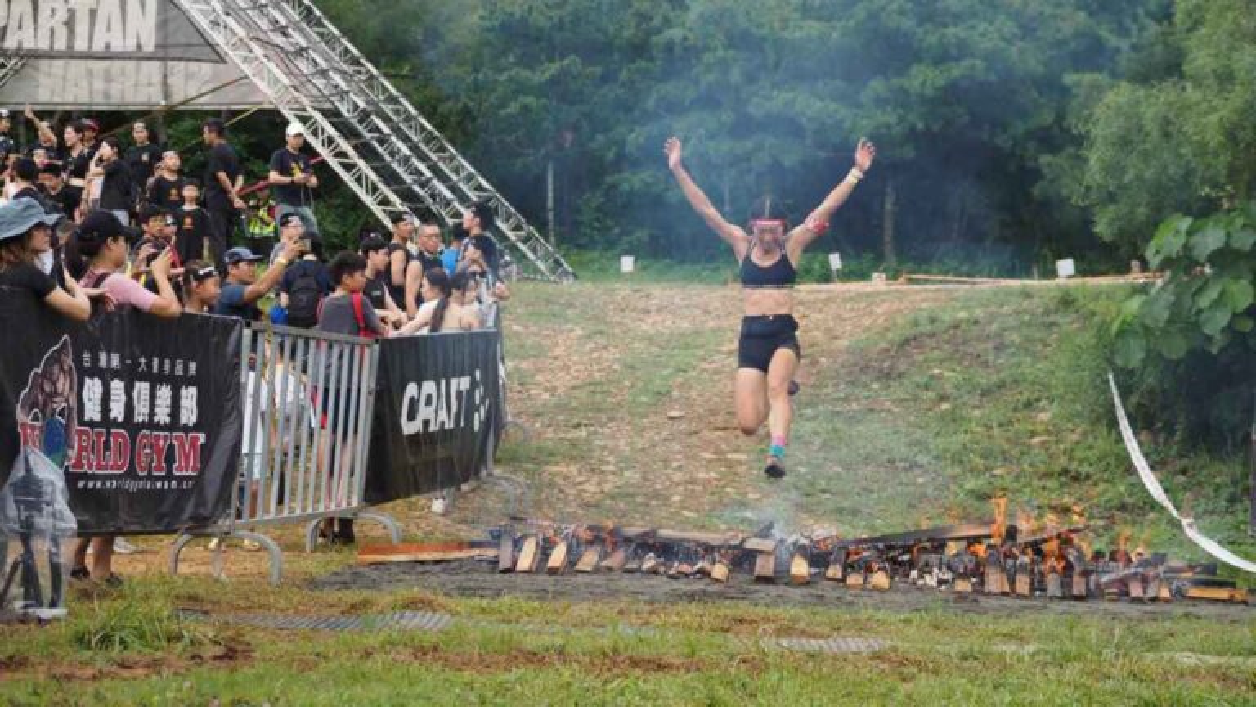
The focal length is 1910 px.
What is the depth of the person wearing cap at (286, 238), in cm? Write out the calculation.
Opposite edges: (269, 260), (306, 227)
Actual size ~ 36.5 cm
Apparent size = sqrt((306 - 269)**2 + (260 - 227)**2) = 50 px
Distance = focal length * actual size / apparent size = 1910 * 36.5 / 50 = 1394.3 cm
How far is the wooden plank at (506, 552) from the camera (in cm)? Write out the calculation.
Opposite edges: (506, 527), (505, 572)
Actual size ~ 31.2 cm
Apparent size = sqrt((506 - 505)**2 + (572 - 527)**2) = 45 px
Distance = focal length * actual size / apparent size = 1910 * 31.2 / 45 = 1324.3 cm
